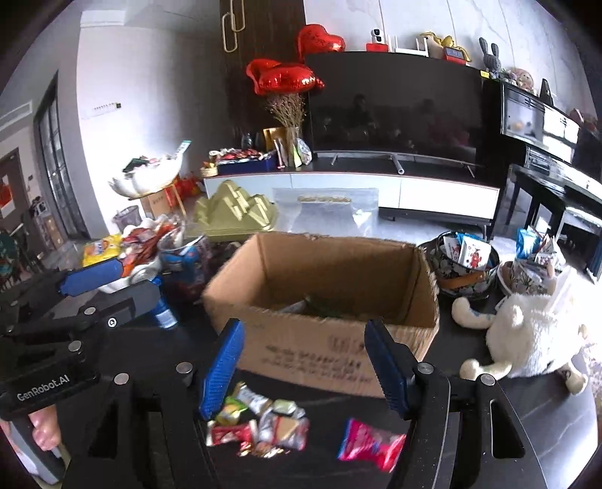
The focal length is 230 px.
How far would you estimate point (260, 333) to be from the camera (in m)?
0.227

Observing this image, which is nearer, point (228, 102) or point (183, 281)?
point (183, 281)

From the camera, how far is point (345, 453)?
18.5 cm

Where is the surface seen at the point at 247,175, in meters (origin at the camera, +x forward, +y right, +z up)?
(1.359, -0.360, 0.527)

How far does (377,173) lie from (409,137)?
0.428 m

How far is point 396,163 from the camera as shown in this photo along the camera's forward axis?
1.276m

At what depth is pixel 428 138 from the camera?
1.211m

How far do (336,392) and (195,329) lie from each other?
0.271 metres

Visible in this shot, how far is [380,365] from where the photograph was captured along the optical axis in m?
0.085

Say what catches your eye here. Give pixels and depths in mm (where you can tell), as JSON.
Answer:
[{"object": "plush toy", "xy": [527, 335]}, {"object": "pink packet", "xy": [371, 444], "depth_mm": 188}]

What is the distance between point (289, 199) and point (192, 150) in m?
2.786

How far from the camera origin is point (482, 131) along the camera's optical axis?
103.7 cm

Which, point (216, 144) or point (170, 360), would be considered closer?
point (170, 360)

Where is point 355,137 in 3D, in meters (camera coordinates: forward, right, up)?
(1.351, 0.336, 0.796)

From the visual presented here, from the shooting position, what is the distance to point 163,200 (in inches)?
79.77

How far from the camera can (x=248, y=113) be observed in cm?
145.0

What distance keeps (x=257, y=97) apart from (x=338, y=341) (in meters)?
1.730

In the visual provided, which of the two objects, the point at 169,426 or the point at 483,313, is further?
the point at 483,313
